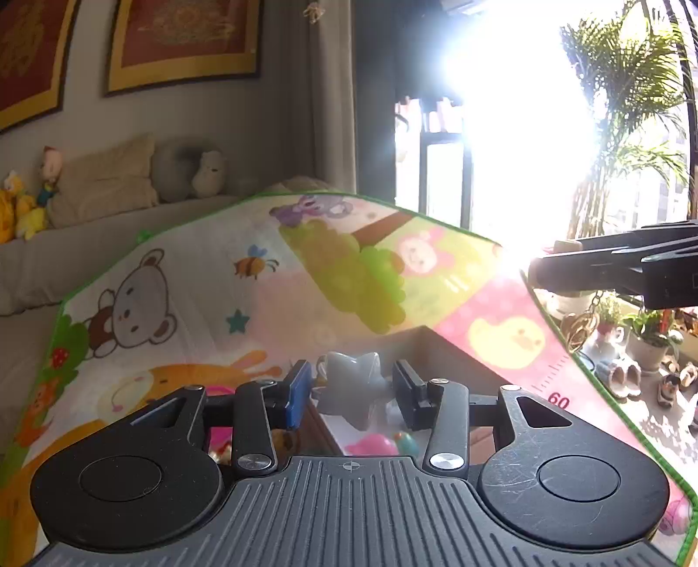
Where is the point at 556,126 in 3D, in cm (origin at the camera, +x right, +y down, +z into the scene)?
(127.7, -99.5, 153.0)

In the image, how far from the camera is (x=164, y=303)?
0.57 metres

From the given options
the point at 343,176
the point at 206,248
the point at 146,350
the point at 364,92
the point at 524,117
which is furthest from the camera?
the point at 524,117

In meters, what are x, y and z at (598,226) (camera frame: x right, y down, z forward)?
(1.383, -0.339, 1.404)

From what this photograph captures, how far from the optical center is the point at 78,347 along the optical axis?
20.67 inches

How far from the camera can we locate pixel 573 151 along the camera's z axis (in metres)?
1.46

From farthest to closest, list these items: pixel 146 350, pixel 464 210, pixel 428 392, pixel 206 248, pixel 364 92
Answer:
pixel 464 210 → pixel 364 92 → pixel 206 248 → pixel 146 350 → pixel 428 392

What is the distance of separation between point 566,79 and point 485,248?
5.511 feet

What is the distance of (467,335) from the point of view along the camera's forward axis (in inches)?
19.21

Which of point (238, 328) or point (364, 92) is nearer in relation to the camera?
point (238, 328)

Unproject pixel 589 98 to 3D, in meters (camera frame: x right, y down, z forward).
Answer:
(1.338, -1.058, 1.215)

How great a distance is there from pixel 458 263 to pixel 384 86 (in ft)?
2.84

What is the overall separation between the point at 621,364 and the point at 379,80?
173.3 centimetres

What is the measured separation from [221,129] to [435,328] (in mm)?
1167

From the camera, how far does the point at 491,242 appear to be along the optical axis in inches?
23.23

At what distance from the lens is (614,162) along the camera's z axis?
1290 mm

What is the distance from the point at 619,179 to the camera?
1.33 metres

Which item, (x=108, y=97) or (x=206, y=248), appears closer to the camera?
(x=206, y=248)

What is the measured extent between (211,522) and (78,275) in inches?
49.86

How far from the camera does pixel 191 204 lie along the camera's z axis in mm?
1066

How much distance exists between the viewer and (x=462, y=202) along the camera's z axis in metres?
2.78

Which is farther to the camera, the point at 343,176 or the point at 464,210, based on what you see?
the point at 464,210

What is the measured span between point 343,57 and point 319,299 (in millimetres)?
715
